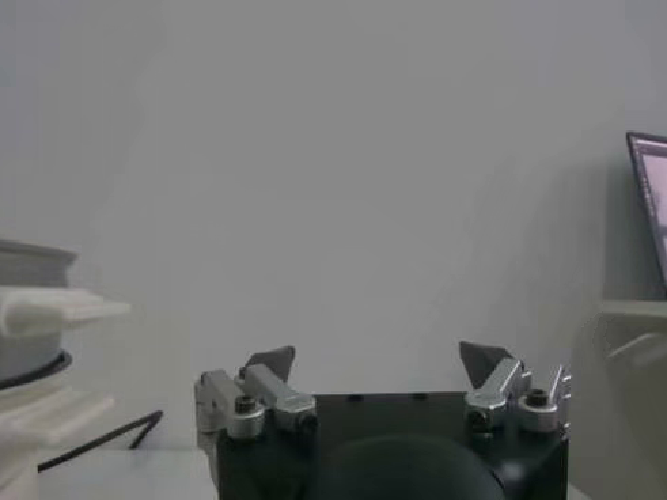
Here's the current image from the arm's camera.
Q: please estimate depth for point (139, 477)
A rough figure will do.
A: 48 centimeters
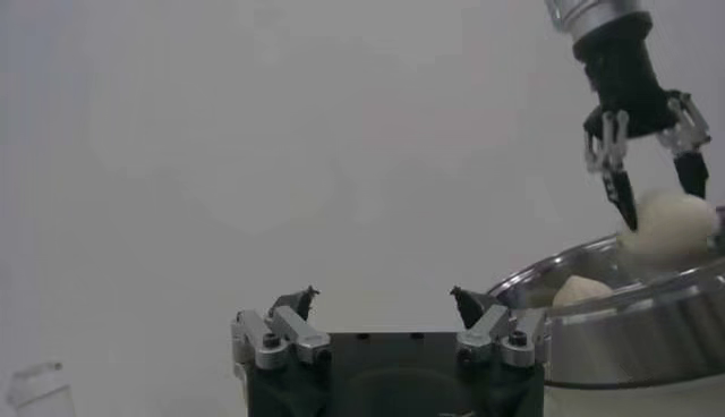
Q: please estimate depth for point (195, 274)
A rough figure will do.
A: 65 centimeters
